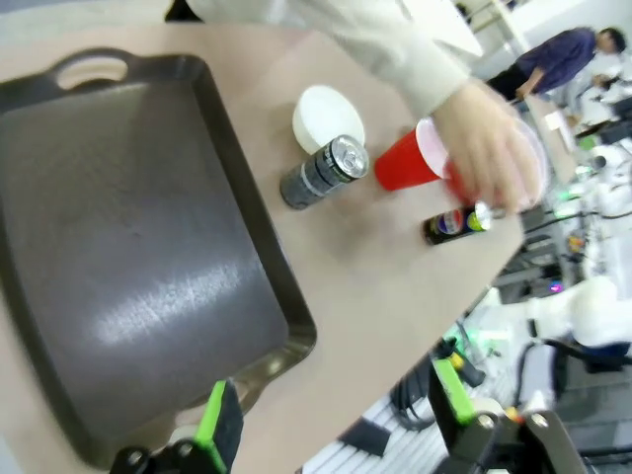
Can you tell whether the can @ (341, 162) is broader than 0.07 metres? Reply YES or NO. NO
